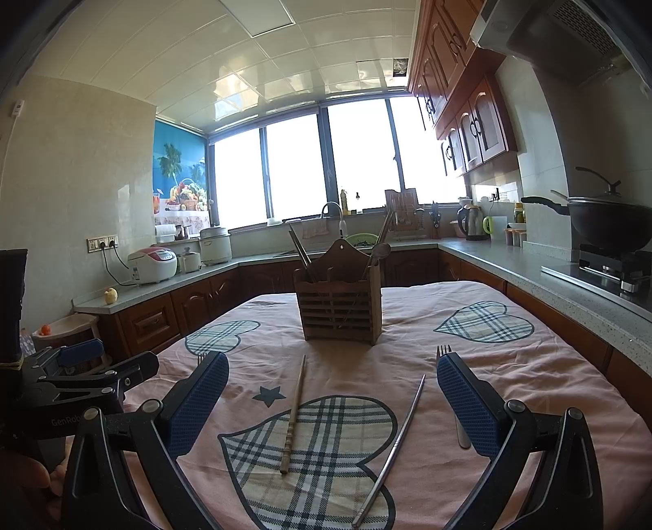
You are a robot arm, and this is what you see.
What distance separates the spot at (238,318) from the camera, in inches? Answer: Around 24 in.
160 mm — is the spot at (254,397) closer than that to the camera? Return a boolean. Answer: False
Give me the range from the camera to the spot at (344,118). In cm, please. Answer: 242 cm or so.
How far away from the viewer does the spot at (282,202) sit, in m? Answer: Somewhere near 2.66 m.
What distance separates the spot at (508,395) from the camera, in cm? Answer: Its depth is about 21 cm.
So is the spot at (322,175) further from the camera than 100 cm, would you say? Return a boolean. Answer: True
